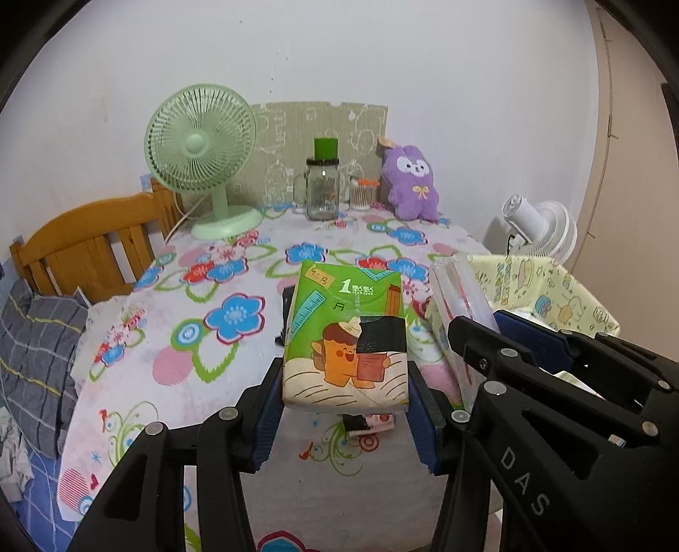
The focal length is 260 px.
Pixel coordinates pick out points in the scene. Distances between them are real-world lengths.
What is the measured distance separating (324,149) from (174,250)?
380 millimetres

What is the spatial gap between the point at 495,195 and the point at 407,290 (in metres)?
0.688

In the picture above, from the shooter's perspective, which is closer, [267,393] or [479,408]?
[479,408]

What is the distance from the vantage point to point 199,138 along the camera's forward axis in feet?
1.087

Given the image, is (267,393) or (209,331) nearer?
(267,393)

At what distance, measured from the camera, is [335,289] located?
0.400 ft

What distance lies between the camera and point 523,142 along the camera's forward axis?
63.9 cm

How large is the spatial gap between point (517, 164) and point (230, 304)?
0.993 metres

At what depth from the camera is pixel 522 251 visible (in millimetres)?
709

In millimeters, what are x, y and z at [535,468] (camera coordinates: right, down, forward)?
(39, 35, 33)

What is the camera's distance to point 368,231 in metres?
0.531

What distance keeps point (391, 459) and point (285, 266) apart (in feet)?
1.056

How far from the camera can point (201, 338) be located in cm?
28.1

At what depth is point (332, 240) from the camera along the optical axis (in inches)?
19.30

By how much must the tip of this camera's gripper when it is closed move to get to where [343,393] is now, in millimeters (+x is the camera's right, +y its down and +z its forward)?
(1, 3, -34)

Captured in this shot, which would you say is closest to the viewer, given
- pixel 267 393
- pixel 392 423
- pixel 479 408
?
pixel 479 408

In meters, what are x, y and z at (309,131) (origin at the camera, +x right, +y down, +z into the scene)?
(-0.082, -0.416, 0.563)

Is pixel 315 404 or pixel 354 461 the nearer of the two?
pixel 315 404

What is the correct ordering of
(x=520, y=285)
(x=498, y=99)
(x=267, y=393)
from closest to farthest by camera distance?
(x=267, y=393), (x=520, y=285), (x=498, y=99)

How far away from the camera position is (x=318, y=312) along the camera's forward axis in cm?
11.4

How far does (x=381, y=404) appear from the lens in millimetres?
96

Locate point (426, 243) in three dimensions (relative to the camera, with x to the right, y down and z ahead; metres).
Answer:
(0.172, -0.107, 0.503)

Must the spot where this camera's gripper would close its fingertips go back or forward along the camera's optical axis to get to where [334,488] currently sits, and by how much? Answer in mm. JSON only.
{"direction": "forward", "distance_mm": 32}

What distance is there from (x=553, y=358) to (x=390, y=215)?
57.9 centimetres

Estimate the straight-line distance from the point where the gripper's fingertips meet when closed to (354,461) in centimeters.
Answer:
11.3

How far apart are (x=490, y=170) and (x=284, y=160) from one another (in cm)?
66.1

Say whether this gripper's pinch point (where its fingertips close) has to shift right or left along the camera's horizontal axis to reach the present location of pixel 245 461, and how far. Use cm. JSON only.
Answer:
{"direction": "left", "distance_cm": 2.8}
